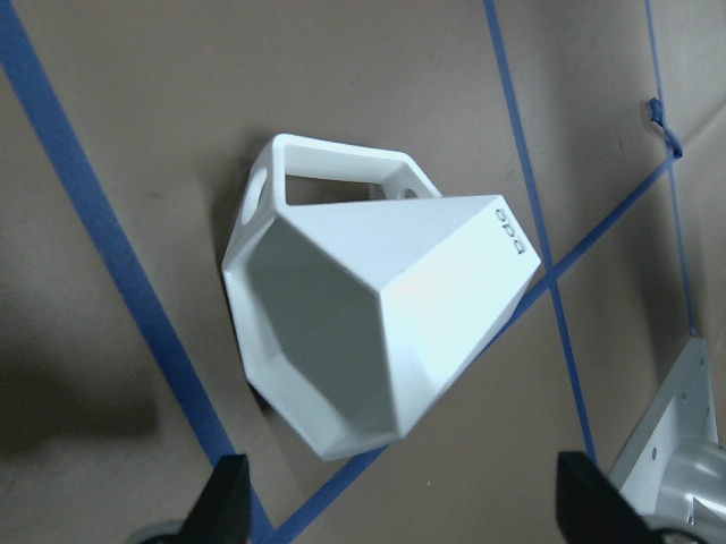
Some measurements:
The surface at (593,189) and the surface at (85,96) differ in depth, and the closer of them is the surface at (85,96).
Of the surface at (193,428) and the surface at (479,456), the lower depth value goes to the surface at (193,428).
The distance between the camera and the surface at (343,483) comes out to 0.23m.
The distance from the camera to the surface at (415,438) is 0.26m.
The depth at the surface at (261,245) is 0.17m.
